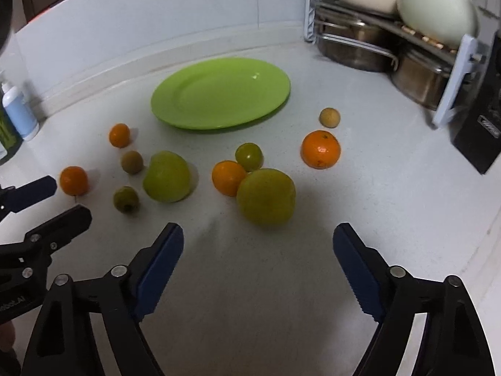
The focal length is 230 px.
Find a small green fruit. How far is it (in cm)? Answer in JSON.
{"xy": [249, 156], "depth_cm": 22.9}
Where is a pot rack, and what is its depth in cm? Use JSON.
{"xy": [394, 31], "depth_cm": 28.2}
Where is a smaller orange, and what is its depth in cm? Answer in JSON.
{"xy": [228, 177], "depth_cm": 20.4}
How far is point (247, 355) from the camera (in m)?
0.12
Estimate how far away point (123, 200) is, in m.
0.19
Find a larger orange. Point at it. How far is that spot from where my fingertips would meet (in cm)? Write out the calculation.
Where the fingertips would meet: pixel (260, 223), depth ~ 12.9 cm
Larger orange: pixel (321, 148), depth ~ 22.2 cm
Ahead = object depth - fingertip depth = 22.2 - 12.9 = 9.3 cm
Right of the fingertips ~ 6.3 cm
Down from the fingertips ~ -5.0 cm
Straight-line distance = sqrt(ahead**2 + right**2 + down**2) = sqrt(9.3**2 + 6.3**2 + (-5.0)**2) = 12.3 cm
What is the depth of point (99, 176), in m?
0.24
